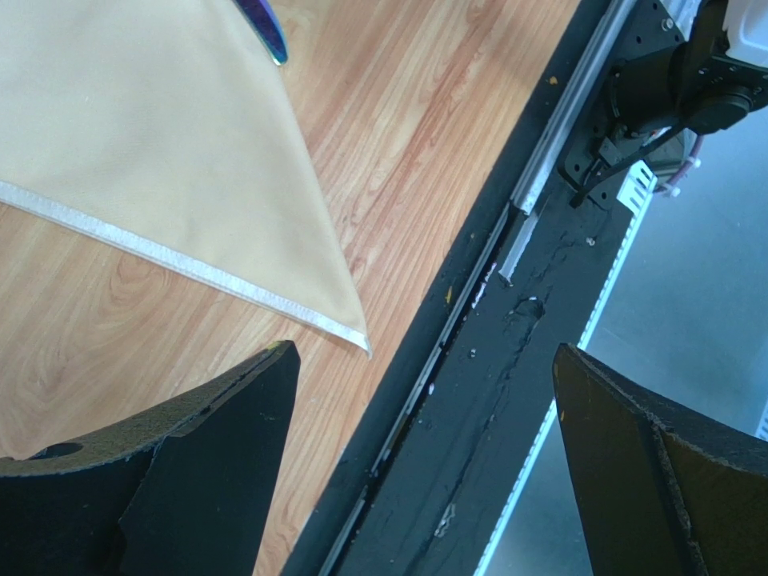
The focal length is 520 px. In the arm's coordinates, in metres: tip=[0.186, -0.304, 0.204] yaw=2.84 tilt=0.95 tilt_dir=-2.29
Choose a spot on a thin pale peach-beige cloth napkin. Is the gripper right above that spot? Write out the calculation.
Thin pale peach-beige cloth napkin: at (102, 109)
Where the gripper would land: (267, 311)
Offset right in the image: about -0.086 m
Offset up in the image: about 0.107 m
Image right, in the arm's axes = (cos(yaw), sin(yaw)) = (cos(2.84), sin(2.84)) = (-0.955, 0.297)
Image up, in the arm's axes = (-sin(yaw), cos(yaw)) = (-0.297, -0.955)
Move = offset right * image right + offset up * image up = -0.086 * (-0.955, 0.297) + 0.107 * (-0.297, -0.955) = (0.050, -0.128) m
Target = tip + move = (0.186, -0.304) + (0.050, -0.128) = (0.236, -0.432) m
Distance to move = sqrt(0.050^2 + (-0.128)^2) = 0.137 m
Lined up (within 0.02 m)? 0.137 >= 0.02, so no
